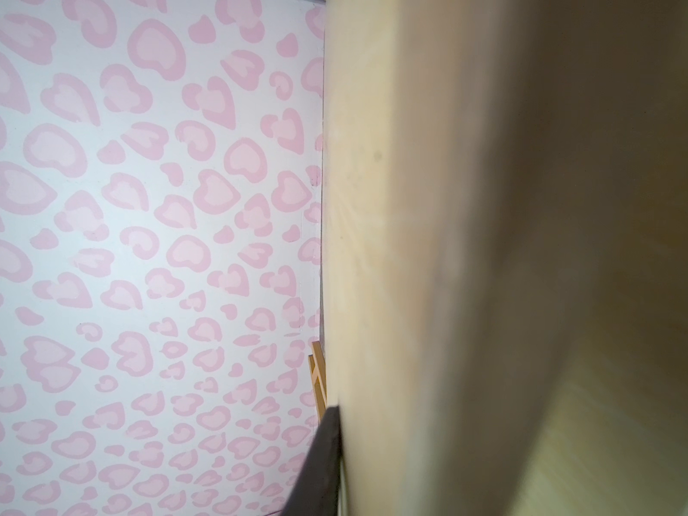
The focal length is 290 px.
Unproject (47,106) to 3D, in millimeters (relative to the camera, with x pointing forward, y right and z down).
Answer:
(435, -416, -200)

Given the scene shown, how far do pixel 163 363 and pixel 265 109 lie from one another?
517 mm

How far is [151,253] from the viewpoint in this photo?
21.29 inches

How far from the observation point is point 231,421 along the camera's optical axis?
0.720m

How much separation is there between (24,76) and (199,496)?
88.6 centimetres

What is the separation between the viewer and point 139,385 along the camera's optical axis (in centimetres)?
62.8

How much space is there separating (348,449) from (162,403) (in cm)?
73.9

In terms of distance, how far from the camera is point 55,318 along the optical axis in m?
0.542

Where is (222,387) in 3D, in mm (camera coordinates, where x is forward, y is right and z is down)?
(679, -277, 276)

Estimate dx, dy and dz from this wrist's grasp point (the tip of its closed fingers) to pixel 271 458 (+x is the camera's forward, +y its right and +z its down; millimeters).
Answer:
(702, -200, 458)

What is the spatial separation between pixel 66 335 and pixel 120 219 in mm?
236

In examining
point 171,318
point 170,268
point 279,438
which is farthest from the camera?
point 279,438

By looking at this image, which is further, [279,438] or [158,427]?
[279,438]

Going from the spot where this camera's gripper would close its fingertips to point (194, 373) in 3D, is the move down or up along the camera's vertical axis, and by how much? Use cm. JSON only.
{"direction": "down", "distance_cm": 18.4}

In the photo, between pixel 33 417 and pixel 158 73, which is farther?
pixel 33 417

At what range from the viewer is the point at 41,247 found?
49.8cm

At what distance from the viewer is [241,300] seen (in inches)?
24.22

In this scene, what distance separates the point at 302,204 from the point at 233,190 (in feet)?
0.415

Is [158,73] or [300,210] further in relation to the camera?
[300,210]

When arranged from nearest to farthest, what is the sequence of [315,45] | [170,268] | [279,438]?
[315,45] < [170,268] < [279,438]

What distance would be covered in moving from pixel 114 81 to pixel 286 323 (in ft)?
1.580

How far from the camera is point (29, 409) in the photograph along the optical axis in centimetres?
58.8

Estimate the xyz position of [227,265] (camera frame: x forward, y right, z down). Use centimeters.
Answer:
(58.2, -22.7, 1.4)

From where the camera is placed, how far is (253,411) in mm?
726

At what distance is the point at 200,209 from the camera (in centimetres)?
53.4

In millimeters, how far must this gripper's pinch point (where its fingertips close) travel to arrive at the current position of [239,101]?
520
